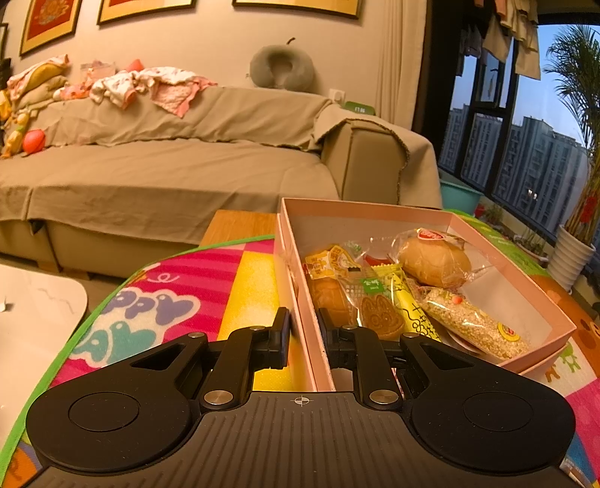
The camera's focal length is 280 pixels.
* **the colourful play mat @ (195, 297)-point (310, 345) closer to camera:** point (310, 345)
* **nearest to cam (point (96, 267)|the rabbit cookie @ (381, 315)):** the rabbit cookie @ (381, 315)
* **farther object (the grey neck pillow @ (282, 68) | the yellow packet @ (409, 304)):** the grey neck pillow
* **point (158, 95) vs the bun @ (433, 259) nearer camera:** the bun @ (433, 259)
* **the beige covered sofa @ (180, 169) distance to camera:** 79.1cm
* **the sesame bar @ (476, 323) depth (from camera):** 17.0cm
